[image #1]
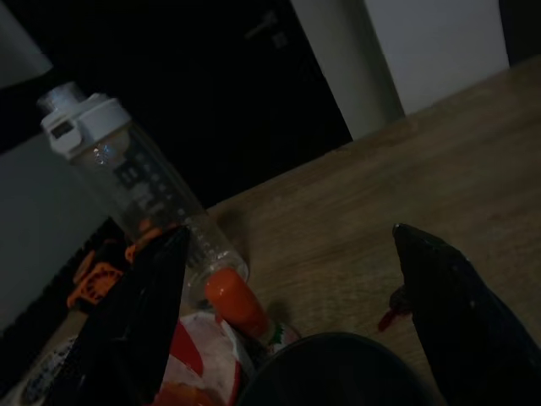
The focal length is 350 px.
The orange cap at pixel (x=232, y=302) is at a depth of 239mm.
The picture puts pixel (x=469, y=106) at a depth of 455mm.
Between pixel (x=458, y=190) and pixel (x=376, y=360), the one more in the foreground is pixel (x=376, y=360).
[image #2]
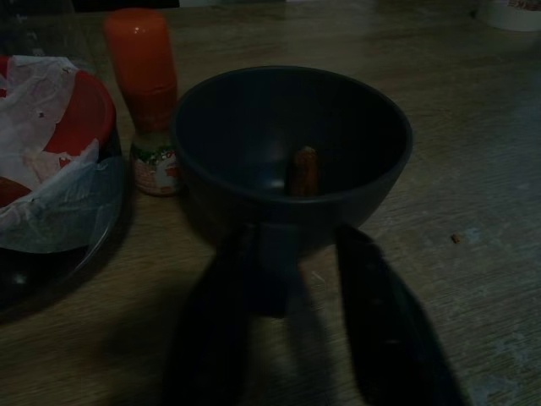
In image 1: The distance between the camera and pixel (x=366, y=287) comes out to 295mm.
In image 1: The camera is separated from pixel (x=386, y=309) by 263mm.
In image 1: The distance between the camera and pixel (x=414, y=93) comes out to 539mm.
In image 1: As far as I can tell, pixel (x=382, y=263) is 307mm from the camera.
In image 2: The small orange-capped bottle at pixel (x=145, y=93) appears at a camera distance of 168mm.
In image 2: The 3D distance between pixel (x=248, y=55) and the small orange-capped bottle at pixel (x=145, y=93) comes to 224mm.
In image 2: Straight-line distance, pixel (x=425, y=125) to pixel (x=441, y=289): 154mm.
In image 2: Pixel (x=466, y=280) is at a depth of 166mm.
